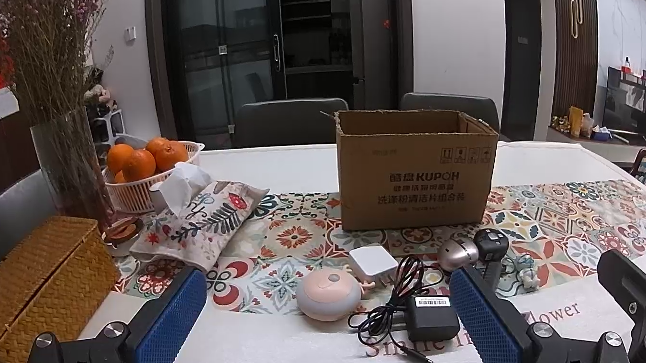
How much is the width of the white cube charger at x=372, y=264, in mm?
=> About 61 millimetres.
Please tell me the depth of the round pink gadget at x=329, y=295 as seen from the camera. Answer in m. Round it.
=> About 0.29 metres.
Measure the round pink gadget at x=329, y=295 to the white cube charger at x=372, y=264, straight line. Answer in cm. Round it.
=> About 7 centimetres.
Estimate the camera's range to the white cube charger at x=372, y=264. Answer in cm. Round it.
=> About 34 centimetres.
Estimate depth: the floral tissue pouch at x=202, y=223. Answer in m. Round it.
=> About 0.37 metres.
